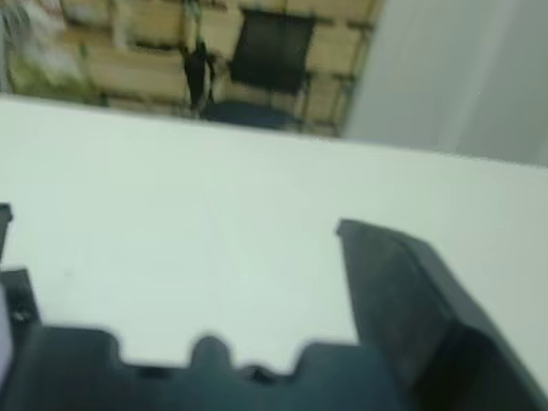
Assess if the spot at column 391, row 155 is at a larger distance from the camera than the spot at column 514, row 108.
a) Yes
b) No
b
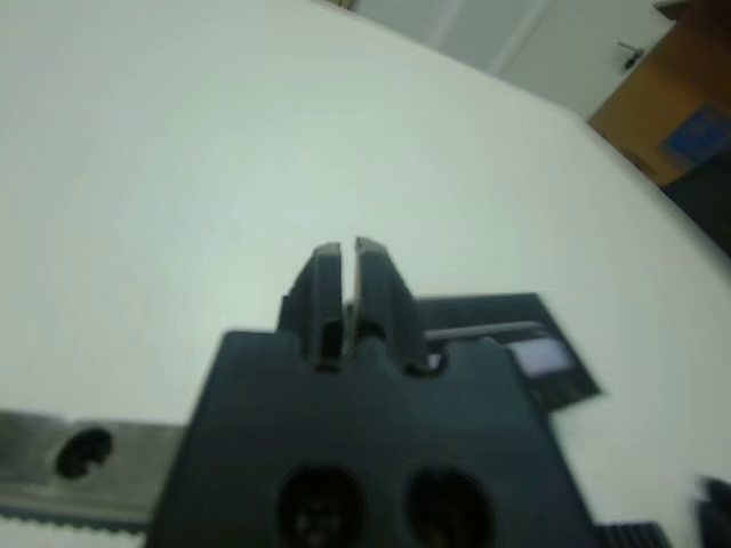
Assess if the spot at column 685, row 41 is at a larger distance from the camera than the spot at column 46, row 372.
a) No
b) Yes
b
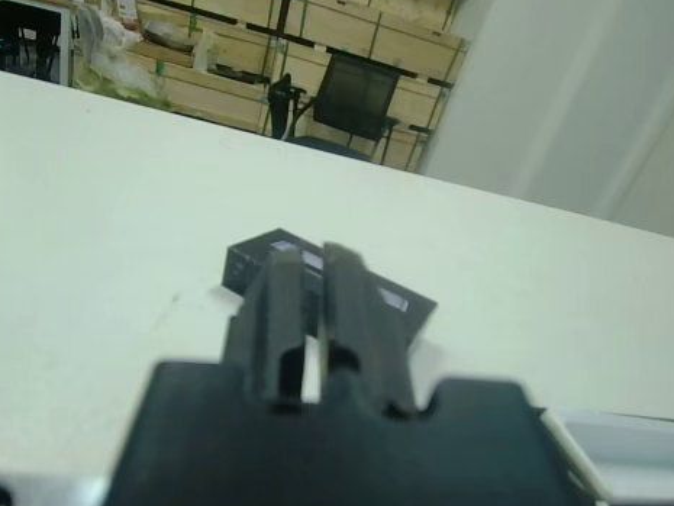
Assess if the spot at column 626, row 373 is at a larger distance from the camera than the black office chair at column 342, row 94.
a) Yes
b) No
b
